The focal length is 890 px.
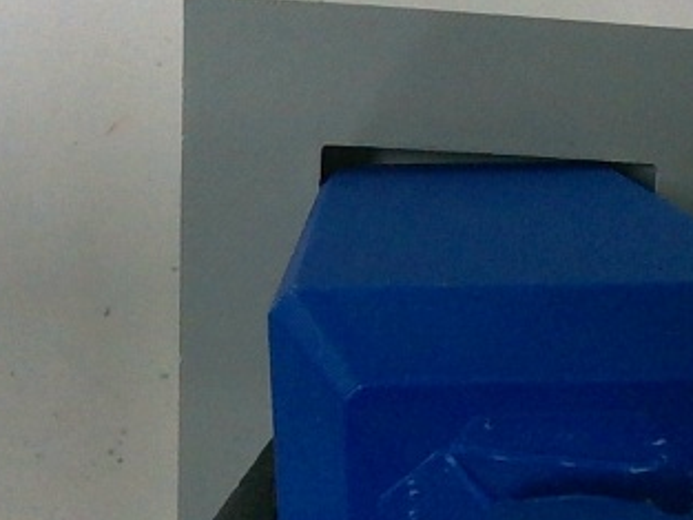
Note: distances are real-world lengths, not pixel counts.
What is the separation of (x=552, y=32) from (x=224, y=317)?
0.062 meters

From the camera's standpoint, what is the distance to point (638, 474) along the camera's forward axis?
0.070 metres

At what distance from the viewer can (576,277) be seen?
0.073 meters

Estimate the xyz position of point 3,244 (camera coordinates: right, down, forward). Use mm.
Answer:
(-78, -4, 206)

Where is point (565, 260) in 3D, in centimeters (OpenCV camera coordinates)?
(2.0, 0.0, 7.8)

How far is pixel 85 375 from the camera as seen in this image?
212mm

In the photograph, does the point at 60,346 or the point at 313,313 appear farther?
the point at 60,346

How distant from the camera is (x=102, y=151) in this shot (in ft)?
0.665

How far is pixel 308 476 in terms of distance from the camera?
0.073 metres

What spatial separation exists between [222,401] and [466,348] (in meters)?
0.073

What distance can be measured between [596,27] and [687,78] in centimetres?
1.5

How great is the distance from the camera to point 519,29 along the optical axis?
119 mm

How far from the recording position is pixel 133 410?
0.703 feet

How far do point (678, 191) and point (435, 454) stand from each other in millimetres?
72

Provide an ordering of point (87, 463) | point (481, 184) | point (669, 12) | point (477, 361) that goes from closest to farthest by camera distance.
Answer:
1. point (477, 361)
2. point (481, 184)
3. point (669, 12)
4. point (87, 463)

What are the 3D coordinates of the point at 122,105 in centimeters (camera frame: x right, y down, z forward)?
(-5.0, -3.5, 20.1)

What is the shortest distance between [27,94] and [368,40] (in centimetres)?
10.9

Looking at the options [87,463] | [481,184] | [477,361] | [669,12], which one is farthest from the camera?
[87,463]

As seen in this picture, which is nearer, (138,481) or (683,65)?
(683,65)

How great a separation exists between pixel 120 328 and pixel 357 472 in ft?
0.492

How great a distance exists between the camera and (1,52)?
0.199 metres

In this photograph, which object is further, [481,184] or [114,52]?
[114,52]

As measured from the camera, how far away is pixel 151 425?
0.705 ft
